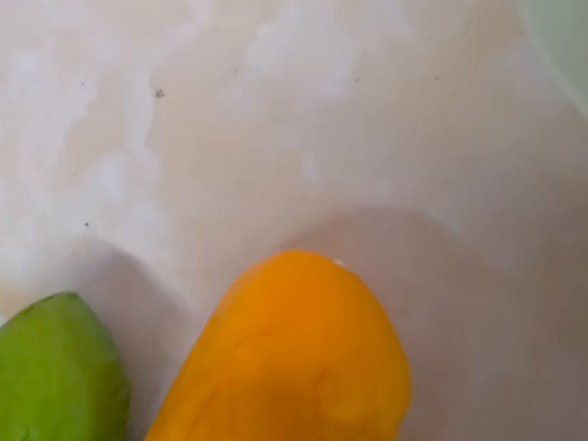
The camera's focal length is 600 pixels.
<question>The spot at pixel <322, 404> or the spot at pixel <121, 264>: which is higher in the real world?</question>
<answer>spot at pixel <322, 404></answer>
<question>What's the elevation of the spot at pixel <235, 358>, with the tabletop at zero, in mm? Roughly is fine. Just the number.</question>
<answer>35</answer>
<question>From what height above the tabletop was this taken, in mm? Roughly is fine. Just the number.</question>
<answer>147</answer>
